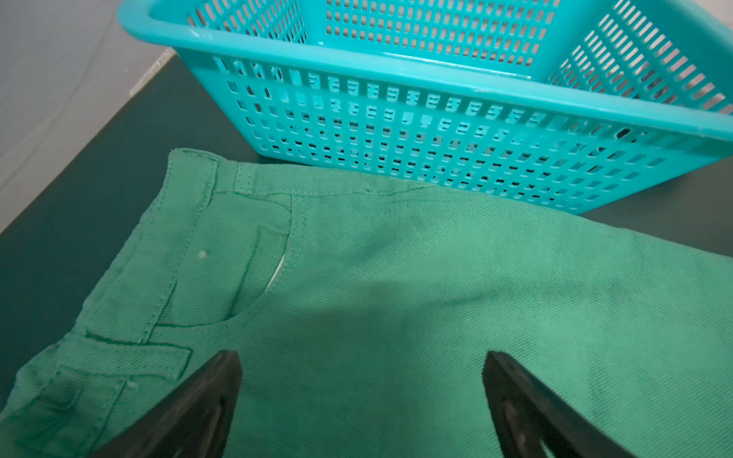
L/R of the turquoise basket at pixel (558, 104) w.r.t. gripper: right
fingers to the cloth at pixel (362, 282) forward along the approach axis (cm): 6.8
the turquoise basket up/down from approach axis (gripper frame) (cm; use signs: + is down): -8.2
